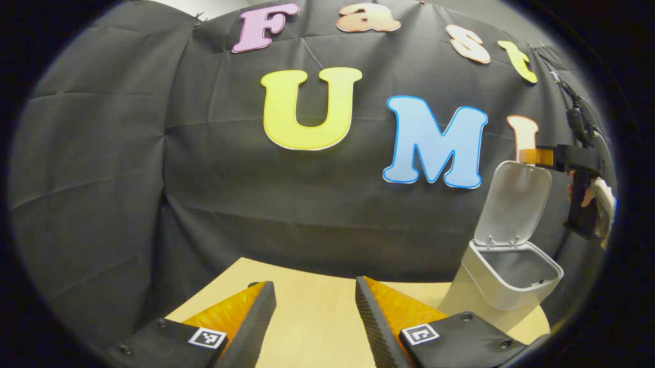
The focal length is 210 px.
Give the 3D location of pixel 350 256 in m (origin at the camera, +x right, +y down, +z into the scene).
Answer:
(0.092, 0.312, 0.735)

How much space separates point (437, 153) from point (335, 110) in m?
0.40

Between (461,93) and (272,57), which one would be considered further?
(272,57)

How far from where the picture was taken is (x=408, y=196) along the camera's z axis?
68.5 centimetres

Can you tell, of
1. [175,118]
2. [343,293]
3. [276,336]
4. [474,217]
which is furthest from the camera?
[175,118]

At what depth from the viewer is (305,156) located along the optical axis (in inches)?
28.18

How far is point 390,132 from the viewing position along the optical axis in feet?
2.20

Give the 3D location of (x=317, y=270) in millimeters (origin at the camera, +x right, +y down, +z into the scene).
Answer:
(-36, 396, 760)

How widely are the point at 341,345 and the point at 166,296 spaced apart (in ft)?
3.25

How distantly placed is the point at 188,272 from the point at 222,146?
81.5 centimetres

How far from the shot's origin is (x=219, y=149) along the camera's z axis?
75.4 centimetres

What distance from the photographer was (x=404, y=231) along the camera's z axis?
0.70 meters

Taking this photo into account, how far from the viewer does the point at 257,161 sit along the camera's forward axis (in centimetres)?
74.0

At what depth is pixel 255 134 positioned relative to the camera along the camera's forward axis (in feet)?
2.39

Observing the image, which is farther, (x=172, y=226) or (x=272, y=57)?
(x=172, y=226)

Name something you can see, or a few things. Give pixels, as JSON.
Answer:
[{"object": "wooden table", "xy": [312, 353]}, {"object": "grey garbage bin", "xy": [507, 276]}]

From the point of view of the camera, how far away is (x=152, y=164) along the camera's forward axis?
0.69 metres

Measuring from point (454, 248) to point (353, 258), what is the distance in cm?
41.9
